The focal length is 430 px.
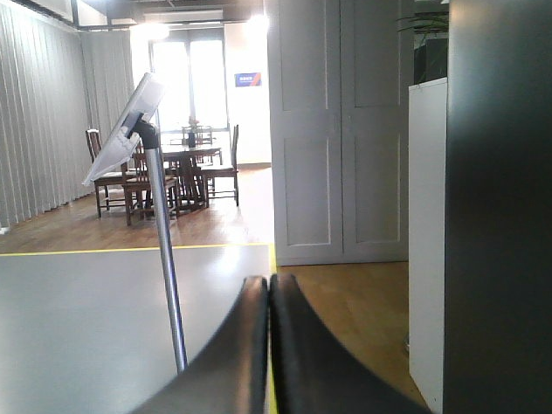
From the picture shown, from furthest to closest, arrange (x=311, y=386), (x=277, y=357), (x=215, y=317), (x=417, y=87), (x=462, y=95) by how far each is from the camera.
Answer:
(x=215, y=317) > (x=417, y=87) > (x=462, y=95) > (x=277, y=357) > (x=311, y=386)

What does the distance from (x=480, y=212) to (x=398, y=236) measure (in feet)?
5.965

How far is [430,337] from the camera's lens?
143.6 centimetres

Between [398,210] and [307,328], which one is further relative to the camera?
[398,210]

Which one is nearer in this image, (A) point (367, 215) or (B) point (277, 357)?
(B) point (277, 357)

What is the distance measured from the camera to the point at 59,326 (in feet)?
7.804

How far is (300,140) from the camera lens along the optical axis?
2507mm

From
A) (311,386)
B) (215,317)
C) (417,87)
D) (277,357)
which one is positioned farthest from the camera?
(215,317)

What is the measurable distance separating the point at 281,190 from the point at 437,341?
4.556 ft

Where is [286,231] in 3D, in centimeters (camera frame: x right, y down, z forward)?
(6.0, 14.5, 263.2)

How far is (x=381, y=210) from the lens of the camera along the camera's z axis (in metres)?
2.596

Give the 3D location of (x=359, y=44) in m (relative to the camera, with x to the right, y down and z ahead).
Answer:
(0.457, -0.896, 2.376)

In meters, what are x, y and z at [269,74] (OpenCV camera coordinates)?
(-0.038, -0.759, 2.464)

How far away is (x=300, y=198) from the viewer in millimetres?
2591

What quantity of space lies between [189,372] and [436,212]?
1303 mm

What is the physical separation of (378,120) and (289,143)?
1.711 feet

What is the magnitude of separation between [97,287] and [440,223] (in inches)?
90.76

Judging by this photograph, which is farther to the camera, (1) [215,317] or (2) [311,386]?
(1) [215,317]

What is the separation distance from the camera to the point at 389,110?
2.462 meters

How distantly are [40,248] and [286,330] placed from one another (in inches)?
168.46

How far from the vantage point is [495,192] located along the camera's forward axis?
783 millimetres

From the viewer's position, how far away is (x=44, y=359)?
6.782 ft

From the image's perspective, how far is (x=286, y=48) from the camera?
2386 mm
